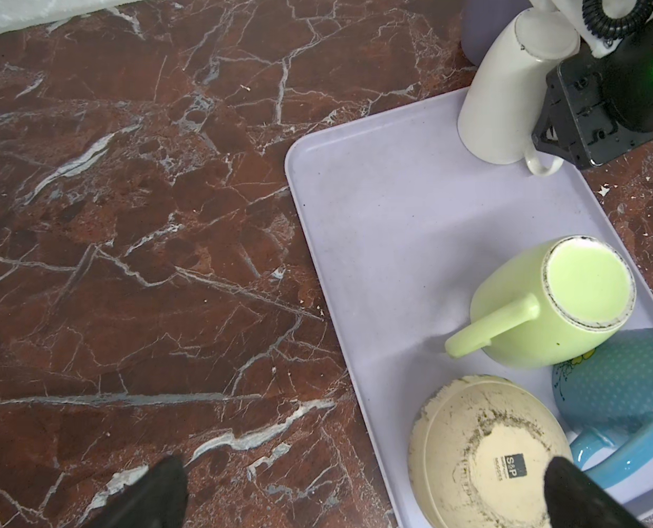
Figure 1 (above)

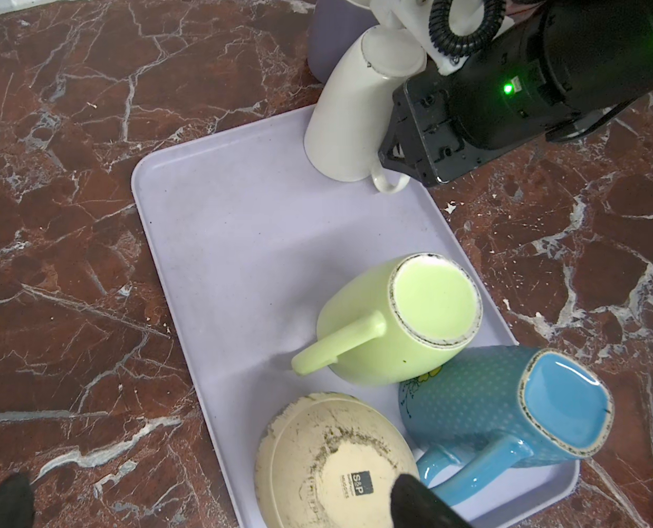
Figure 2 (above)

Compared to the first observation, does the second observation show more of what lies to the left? no
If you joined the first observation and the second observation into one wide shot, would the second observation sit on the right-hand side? yes
